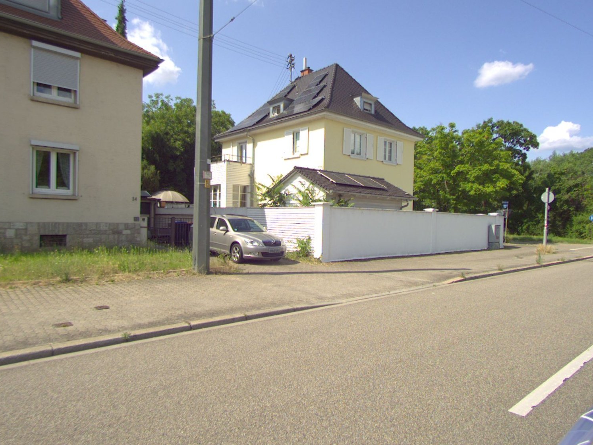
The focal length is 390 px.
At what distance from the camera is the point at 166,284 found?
822 centimetres

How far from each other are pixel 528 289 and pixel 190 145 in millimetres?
32504

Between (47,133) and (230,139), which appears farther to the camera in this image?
(230,139)

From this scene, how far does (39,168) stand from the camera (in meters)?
12.9

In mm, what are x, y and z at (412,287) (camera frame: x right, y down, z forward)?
(2780, 1486, 9596)

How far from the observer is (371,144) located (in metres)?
24.1

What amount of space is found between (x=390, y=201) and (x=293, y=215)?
5.31m

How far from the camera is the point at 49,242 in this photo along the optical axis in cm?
1274

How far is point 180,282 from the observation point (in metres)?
8.48

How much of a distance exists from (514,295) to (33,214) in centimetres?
1377

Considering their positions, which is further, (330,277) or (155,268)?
(330,277)

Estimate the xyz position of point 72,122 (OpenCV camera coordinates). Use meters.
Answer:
(-7.63, -3.27, 13.06)

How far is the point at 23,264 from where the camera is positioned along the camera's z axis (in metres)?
7.94

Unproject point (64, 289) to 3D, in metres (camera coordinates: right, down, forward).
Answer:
(-4.42, 1.24, 7.31)

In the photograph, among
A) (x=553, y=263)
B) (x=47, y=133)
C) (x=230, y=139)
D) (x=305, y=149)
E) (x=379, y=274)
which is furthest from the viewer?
(x=230, y=139)

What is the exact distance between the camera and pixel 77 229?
13241mm

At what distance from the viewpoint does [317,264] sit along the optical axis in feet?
42.0

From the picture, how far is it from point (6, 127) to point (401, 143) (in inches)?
848

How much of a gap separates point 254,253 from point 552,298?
299 inches

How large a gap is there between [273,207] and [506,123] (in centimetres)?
4391

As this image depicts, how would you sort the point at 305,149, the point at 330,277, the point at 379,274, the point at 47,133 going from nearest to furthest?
1. the point at 330,277
2. the point at 379,274
3. the point at 47,133
4. the point at 305,149

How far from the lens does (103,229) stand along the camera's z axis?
45.4 feet

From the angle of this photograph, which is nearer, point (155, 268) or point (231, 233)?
point (155, 268)
